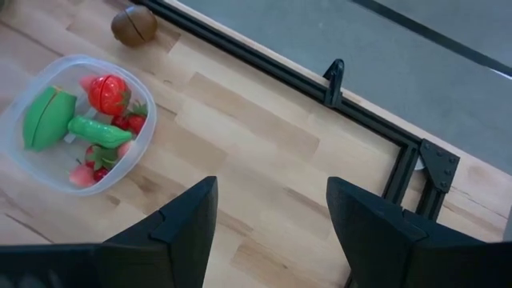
**Question:** Find the distance between the long green pod and the camera. Answer in a sentence.
**Answer:** Relative to the camera, the long green pod sits at a depth of 33.1 cm.

**Question:** Is the breadth of the long green pod smaller than 7.1 cm? True or false?
**Answer:** True.

